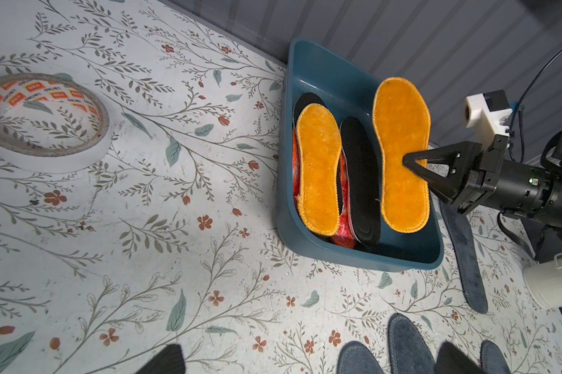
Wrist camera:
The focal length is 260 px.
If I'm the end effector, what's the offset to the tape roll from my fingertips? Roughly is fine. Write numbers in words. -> left ten inches, up two inches, forward eight inches
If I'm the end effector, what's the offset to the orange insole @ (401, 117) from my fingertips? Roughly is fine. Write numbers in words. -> right five inches, up one inch, forward thirteen inches
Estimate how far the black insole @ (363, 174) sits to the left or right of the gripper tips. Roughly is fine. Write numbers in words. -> right three inches
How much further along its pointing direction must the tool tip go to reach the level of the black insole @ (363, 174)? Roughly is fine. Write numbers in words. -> thirteen inches
